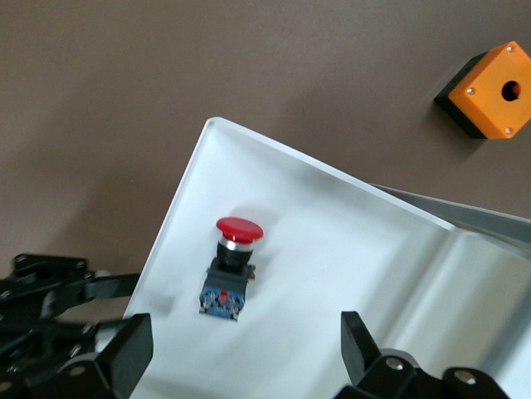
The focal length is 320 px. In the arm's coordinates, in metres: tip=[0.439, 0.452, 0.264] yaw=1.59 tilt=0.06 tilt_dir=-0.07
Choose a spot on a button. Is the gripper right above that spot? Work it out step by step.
Button: at (231, 268)
Where the gripper would land: (253, 254)
Error right in the picture ≈ -0.018 m
Error up in the picture ≈ -0.011 m
Picture right, in the arm's axes = (cos(yaw), sin(yaw)) = (cos(1.59), sin(1.59)) = (-0.019, 1.000)
Picture up, in the arm's axes = (-sin(yaw), cos(yaw)) = (-1.000, -0.019)
Move = error right × picture right + error up × picture up = -0.018 × (-0.019, 1.000) + (-0.011) × (-1.000, -0.019) = (0.011, -0.018) m
Target = tip + move = (0.439, 0.452) + (0.011, -0.018) = (0.450, 0.434) m
Distance to move = √(0.011² + (-0.018)²) = 0.021 m
Lined up (within 0.02 m)? 0.021 ≥ 0.02, so no
